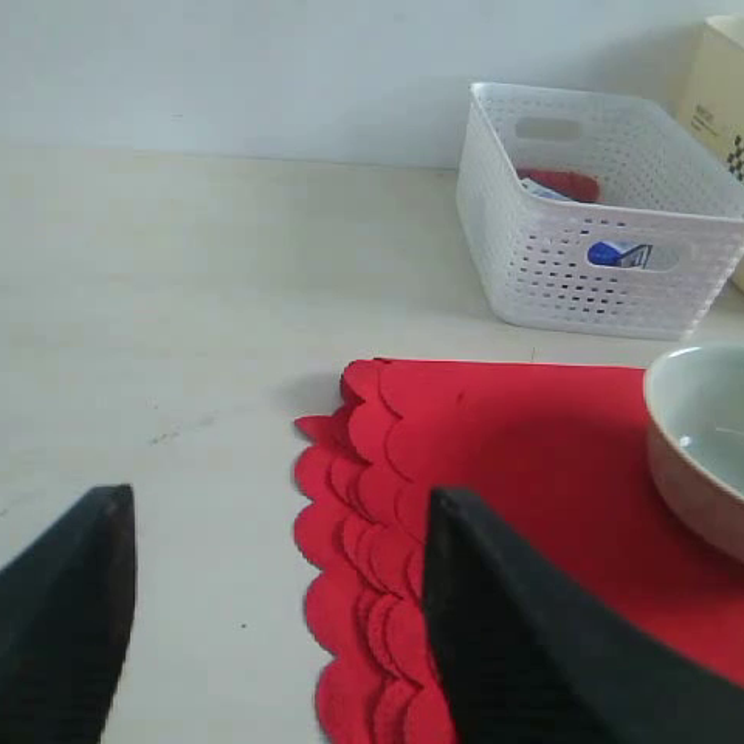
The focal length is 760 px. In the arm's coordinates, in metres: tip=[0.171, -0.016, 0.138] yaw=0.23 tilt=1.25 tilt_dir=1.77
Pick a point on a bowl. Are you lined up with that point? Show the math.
Bowl: at (710, 396)
Where the gripper would land if lowered straight down: below the picture
Error right in the picture ≈ 0.225 m
Error up in the picture ≈ 0.205 m
Picture right, in the arm's axes = (cos(yaw), sin(yaw)) = (cos(0.23), sin(0.23)) = (0.974, 0.228)
Picture up, in the arm's axes = (-sin(yaw), cos(yaw)) = (-0.228, 0.974)
Move = error right · picture right + error up · picture up = 0.225 · (0.974, 0.228) + 0.205 · (-0.228, 0.974) = (0.172, 0.251) m
Target = tip + move = (0.171, -0.016) + (0.172, 0.251) = (0.343, 0.235) m
Distance to move = √(0.172² + 0.251²) = 0.304 m
Lined up (within 0.02 m)? 0.304 ≥ 0.02, so no
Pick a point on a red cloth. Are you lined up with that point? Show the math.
Red cloth: at (546, 437)
Where the gripper would land if lowered straight down: below the picture
Error right in the picture ≈ 0.149 m
Error up in the picture ≈ 0.198 m
Picture right, in the arm's axes = (cos(yaw), sin(yaw)) = (cos(0.23), sin(0.23)) = (0.974, 0.228)
Picture up, in the arm's axes = (-sin(yaw), cos(yaw)) = (-0.228, 0.974)
Move = error right · picture right + error up · picture up = 0.149 · (0.974, 0.228) + 0.198 · (-0.228, 0.974) = (0.100, 0.227) m
Target = tip + move = (0.171, -0.016) + (0.100, 0.227) = (0.271, 0.211) m
Distance to move = √(0.100² + 0.227²) = 0.248 m
Lined up (within 0.02 m)? 0.248 ≥ 0.02, so no
